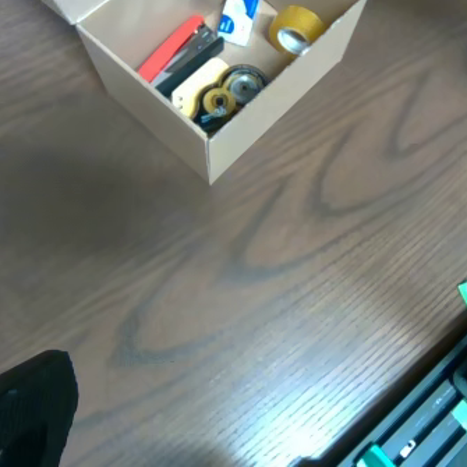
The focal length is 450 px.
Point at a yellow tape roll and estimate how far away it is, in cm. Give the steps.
Pixel: (293, 28)
Edges: (276, 47), (311, 11)
Size in pixels = sqrt((311 - 276)^2 + (47 - 11)^2) = 50 px
Physical size ≈ 4.7 cm
Depth = focal length * physical size / size in pixels = 450 * 4.7 / 50 = 42.3 cm
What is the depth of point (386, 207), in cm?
42.9
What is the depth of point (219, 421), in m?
0.364
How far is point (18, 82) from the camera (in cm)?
41.8
